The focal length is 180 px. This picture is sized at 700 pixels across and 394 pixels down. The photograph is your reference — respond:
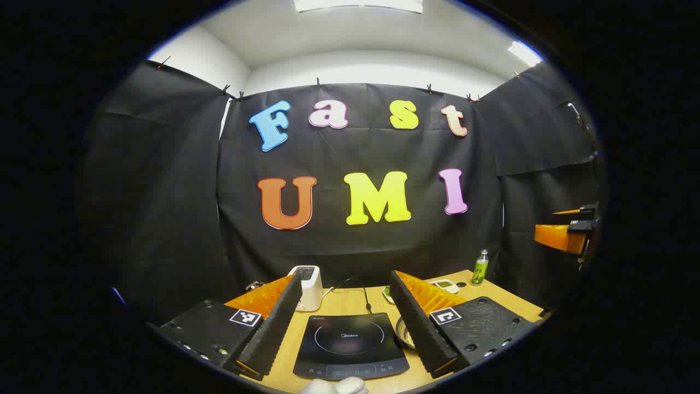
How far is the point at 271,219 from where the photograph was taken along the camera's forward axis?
2.635 ft

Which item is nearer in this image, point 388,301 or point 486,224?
point 388,301

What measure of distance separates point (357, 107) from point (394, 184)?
0.537 m

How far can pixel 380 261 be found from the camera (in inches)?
32.71

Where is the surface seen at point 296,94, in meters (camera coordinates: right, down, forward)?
(-0.317, -0.728, 0.844)

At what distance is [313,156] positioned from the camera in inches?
33.16

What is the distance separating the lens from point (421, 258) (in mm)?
840

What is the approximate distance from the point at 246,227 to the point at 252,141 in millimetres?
532

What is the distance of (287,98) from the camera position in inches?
33.10

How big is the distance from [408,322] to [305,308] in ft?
1.921

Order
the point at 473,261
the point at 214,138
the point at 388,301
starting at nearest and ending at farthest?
the point at 388,301, the point at 214,138, the point at 473,261

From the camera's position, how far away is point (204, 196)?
0.629 metres

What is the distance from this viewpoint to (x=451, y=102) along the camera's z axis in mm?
894

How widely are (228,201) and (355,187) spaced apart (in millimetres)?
670

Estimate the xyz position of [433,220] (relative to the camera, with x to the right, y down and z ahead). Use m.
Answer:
(0.451, 0.122, 0.851)

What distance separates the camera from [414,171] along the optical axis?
34.05 inches

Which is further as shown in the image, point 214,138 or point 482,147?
point 482,147

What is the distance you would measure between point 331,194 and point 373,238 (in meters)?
0.320

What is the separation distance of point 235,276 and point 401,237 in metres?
0.928

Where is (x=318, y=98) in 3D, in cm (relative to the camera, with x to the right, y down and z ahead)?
(-17.8, -67.8, 85.2)

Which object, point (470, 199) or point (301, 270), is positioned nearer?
point (301, 270)

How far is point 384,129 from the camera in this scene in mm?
867

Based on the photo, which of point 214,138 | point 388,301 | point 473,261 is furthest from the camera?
point 473,261
